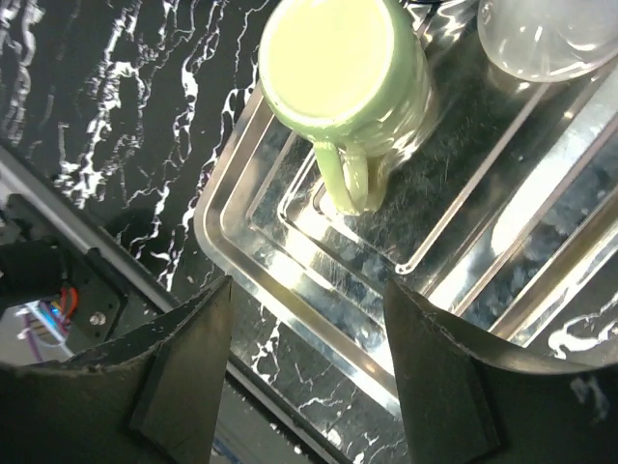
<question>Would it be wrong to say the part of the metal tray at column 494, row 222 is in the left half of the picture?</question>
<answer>yes</answer>
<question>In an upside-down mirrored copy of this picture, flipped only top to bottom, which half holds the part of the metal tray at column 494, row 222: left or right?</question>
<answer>right</answer>
